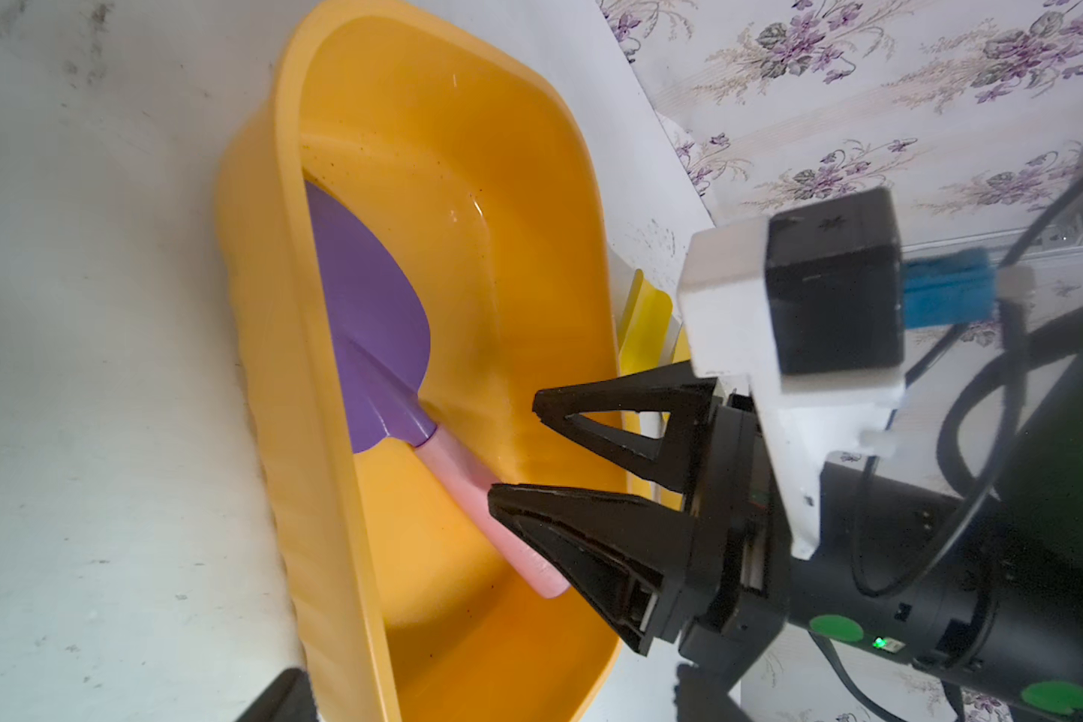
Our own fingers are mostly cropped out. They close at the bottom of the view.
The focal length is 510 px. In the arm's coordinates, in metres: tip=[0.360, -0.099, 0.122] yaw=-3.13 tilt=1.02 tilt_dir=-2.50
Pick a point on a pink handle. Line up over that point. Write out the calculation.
Pink handle: pixel (466, 478)
Spot straight below the gripper: (224, 590)
Offset right in the image ≈ 0.089 m
Offset up in the image ≈ 0.030 m
Image right, in the arm's axes = (cos(yaw), sin(yaw)) = (cos(-3.13), sin(-3.13)) = (-1.000, -0.012)
Image up, in the arm's axes = (-sin(yaw), cos(yaw)) = (0.012, -1.000)
Move = offset right · image right + offset up · image up = 0.089 · (-1.000, -0.012) + 0.030 · (0.012, -1.000) = (-0.089, -0.031) m
Goal = tip + move = (0.360, -0.099) + (-0.089, -0.031) = (0.271, -0.130) m
Length of the move = √((-0.089)² + (-0.031)²) = 0.094 m
Lined up before the move (within 0.02 m)? 0.094 ≥ 0.02, so no
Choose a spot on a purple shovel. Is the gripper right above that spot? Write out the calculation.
Purple shovel: pixel (371, 299)
Spot straight below the gripper: (224, 590)
Offset right in the image ≈ 0.045 m
Offset up in the image ≈ 0.096 m
Image right, in the arm's axes = (cos(yaw), sin(yaw)) = (cos(-3.13), sin(-3.13)) = (-1.000, -0.012)
Image up, in the arm's axes = (-sin(yaw), cos(yaw)) = (0.012, -1.000)
Move = offset right · image right + offset up · image up = 0.045 · (-1.000, -0.012) + 0.096 · (0.012, -1.000) = (-0.044, -0.097) m
Goal = tip + move = (0.360, -0.099) + (-0.044, -0.097) = (0.316, -0.196) m
Length of the move = √((-0.044)² + (-0.097)²) = 0.107 m
Lined up (within 0.02 m)? 0.107 ≥ 0.02, so no
